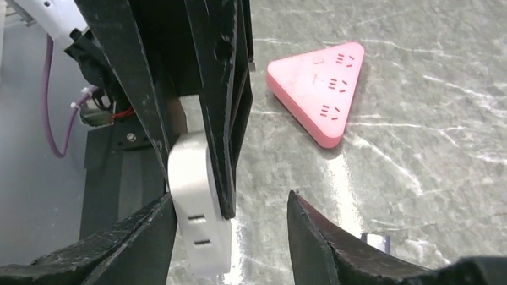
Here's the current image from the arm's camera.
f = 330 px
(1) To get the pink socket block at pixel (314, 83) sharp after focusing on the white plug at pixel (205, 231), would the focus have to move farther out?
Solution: yes
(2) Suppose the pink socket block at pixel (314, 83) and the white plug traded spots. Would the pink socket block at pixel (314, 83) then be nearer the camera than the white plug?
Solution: yes
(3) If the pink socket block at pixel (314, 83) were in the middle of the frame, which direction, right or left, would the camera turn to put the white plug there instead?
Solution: left
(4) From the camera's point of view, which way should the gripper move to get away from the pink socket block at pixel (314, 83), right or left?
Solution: left
